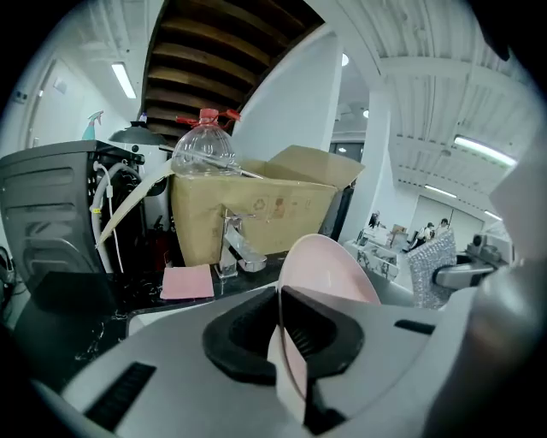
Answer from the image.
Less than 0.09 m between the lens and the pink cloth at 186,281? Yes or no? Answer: no
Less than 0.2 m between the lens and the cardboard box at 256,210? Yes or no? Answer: no
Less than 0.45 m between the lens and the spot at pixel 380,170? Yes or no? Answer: no
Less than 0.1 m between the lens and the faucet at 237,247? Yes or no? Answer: no
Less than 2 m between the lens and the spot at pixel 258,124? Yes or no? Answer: yes
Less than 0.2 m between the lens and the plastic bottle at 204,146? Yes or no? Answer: no
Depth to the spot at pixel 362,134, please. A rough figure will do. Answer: That's 4.08 m.
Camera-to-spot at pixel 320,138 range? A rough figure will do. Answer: It's about 0.74 m away.
